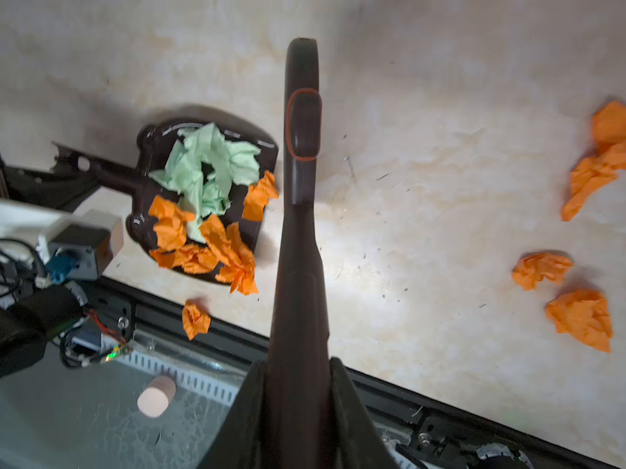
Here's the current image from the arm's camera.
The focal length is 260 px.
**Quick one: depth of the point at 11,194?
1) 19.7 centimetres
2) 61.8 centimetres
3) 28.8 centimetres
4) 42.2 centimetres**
1) 19.7 centimetres

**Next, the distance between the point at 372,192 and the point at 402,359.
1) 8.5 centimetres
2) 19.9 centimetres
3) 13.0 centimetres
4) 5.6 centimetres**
2) 19.9 centimetres

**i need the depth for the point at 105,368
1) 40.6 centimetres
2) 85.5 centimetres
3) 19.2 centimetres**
1) 40.6 centimetres

